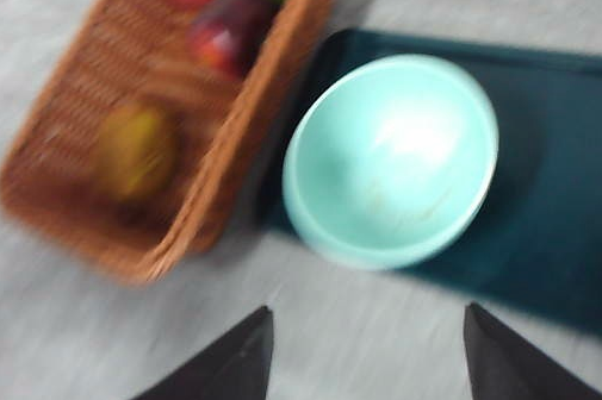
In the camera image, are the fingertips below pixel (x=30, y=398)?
no
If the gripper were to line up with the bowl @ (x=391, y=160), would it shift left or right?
right
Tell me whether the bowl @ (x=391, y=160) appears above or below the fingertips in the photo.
above
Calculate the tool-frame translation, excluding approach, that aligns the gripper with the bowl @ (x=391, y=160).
right by 17 mm, down by 36 mm
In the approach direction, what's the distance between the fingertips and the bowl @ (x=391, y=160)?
235 mm
